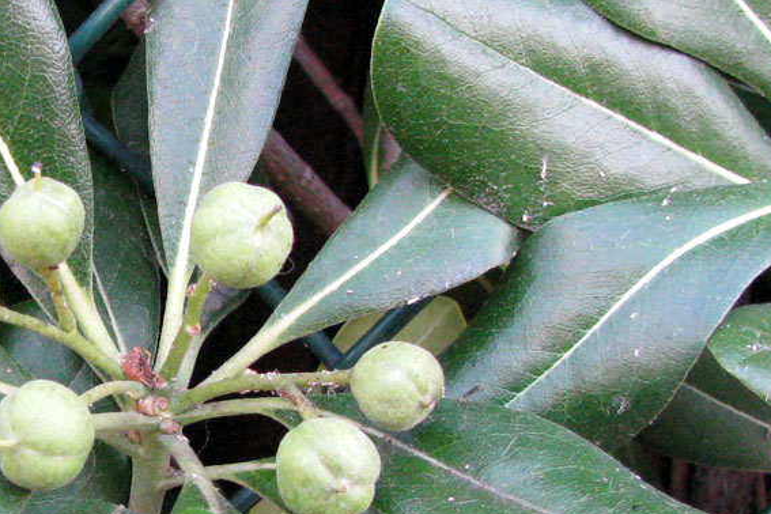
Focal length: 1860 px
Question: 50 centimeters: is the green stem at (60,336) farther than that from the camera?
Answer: no

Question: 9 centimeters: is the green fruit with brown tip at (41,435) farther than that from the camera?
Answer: yes

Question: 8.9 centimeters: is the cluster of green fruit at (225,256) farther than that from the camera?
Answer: yes

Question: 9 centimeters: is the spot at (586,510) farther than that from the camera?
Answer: yes

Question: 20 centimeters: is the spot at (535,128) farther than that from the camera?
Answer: yes

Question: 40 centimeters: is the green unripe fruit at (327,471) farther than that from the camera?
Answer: no

